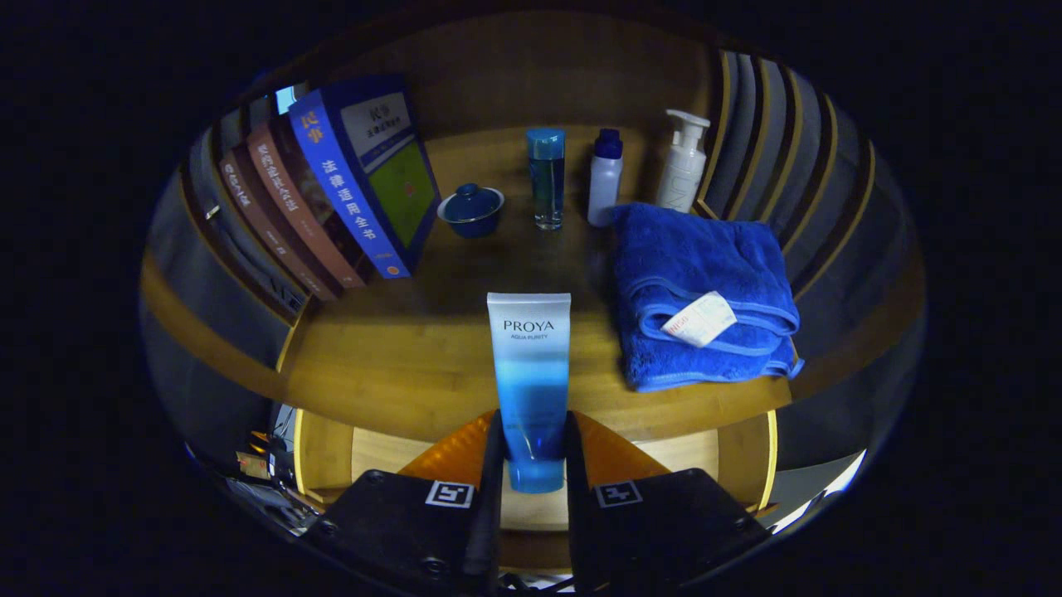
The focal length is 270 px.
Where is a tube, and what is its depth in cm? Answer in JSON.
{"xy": [528, 316], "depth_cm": 9.6}
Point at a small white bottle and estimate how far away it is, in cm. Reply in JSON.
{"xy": [606, 167], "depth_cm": 23.6}
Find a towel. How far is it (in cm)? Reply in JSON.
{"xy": [687, 255], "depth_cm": 18.0}
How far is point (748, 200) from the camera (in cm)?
21.4
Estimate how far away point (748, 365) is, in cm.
16.0
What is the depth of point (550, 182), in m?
0.249
